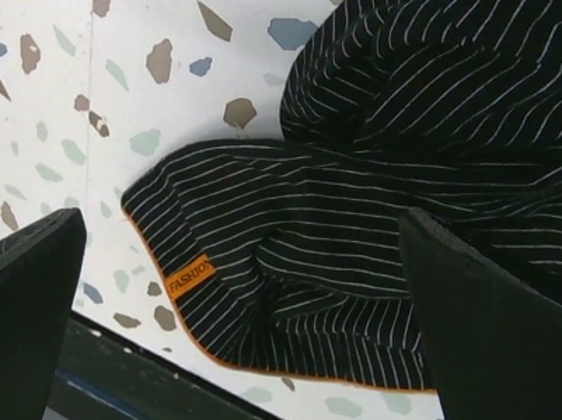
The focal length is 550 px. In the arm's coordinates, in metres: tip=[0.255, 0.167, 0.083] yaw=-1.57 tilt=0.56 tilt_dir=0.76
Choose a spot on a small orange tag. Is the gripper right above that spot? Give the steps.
Small orange tag: at (187, 279)
Going straight down, the gripper lands at: (297, 142)
Error right in the image: about -0.048 m
Error up in the image: about -0.077 m
Image right, in the arm's axes = (cos(yaw), sin(yaw)) = (cos(-1.57), sin(-1.57)) = (0.001, -1.000)
Image up, in the arm's axes = (-sin(yaw), cos(yaw)) = (1.000, 0.001)
Move = error right * image right + error up * image up = -0.048 * (0.001, -1.000) + (-0.077) * (1.000, 0.001) = (-0.077, 0.048) m
New position = tip + move = (0.255, 0.167) + (-0.077, 0.048) = (0.178, 0.215) m
Distance to move = sqrt((-0.077)^2 + 0.048^2) = 0.091 m
Lined up (within 0.02 m)? 0.091 >= 0.02, so no
